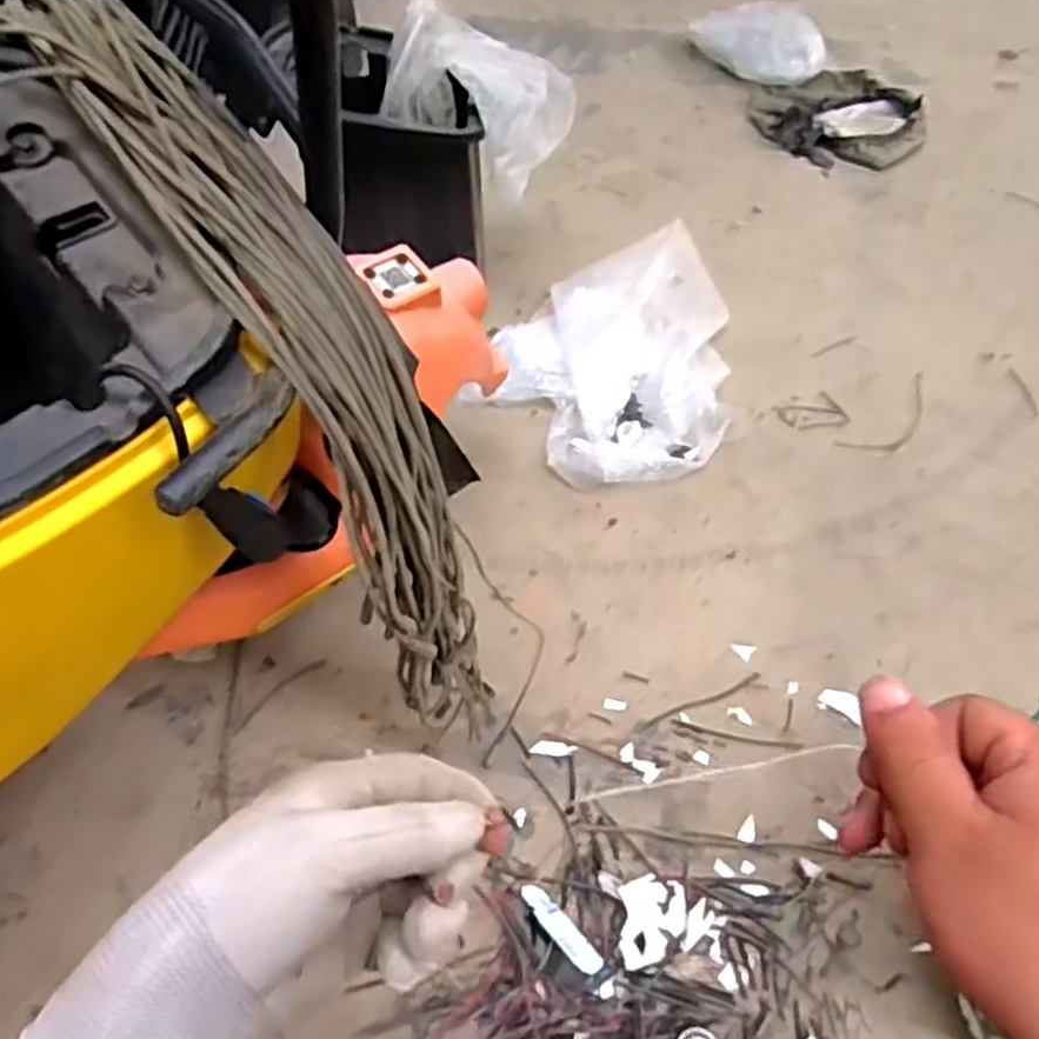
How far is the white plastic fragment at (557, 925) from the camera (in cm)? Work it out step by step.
Opposite edges: (523, 885), (597, 975)
Actual span ≈ 10.2 cm
Span in pixels = √((597 - 523)² + (975 - 885)²) = 117 px
Focal length ≈ 880 px
Distance from the camera = focal length · actual span / span in pixels = 880 · 10.2 / 117 = 76.7 cm
